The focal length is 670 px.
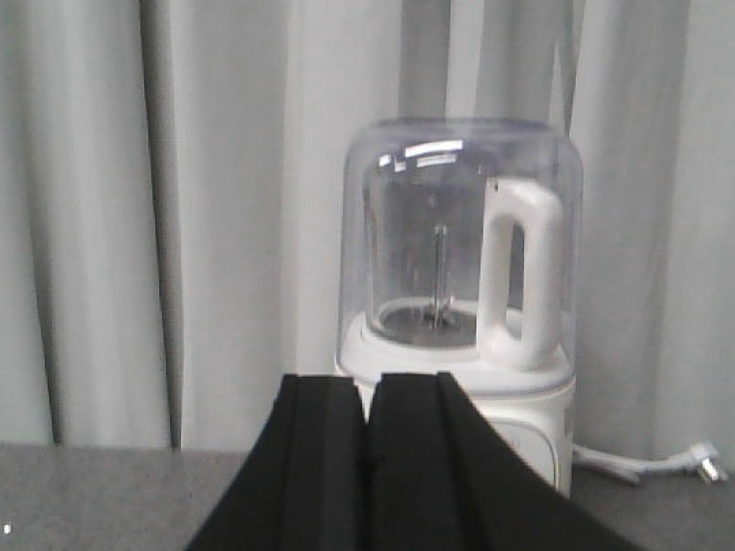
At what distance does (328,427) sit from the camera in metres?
0.094

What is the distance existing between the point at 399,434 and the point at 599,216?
23.68 inches

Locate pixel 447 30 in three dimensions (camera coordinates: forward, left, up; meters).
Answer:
(0.634, -0.076, 0.233)

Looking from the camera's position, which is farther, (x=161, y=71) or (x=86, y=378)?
(x=86, y=378)

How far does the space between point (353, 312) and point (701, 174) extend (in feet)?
1.168

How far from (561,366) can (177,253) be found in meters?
0.389

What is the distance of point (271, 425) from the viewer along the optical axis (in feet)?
0.318

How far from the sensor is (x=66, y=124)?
0.662 metres

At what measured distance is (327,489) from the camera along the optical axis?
0.082 m

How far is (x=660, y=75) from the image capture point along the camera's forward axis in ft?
2.053

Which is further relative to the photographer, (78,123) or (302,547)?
(78,123)

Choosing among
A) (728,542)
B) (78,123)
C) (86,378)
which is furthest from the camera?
(86,378)

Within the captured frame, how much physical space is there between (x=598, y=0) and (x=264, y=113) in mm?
325

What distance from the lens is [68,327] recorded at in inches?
28.72

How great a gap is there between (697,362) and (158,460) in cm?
55.9

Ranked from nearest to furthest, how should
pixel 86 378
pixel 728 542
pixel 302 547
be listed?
pixel 302 547 < pixel 728 542 < pixel 86 378

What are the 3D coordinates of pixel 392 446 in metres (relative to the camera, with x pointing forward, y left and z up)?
(0.091, -0.003, -0.023)

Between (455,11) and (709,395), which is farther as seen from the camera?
(709,395)

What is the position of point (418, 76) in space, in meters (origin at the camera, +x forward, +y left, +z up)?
(0.635, -0.049, 0.189)

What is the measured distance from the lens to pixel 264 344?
0.706 meters

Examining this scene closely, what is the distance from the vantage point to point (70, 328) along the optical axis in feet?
2.394

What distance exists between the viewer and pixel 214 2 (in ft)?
2.000

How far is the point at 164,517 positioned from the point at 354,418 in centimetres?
60.0
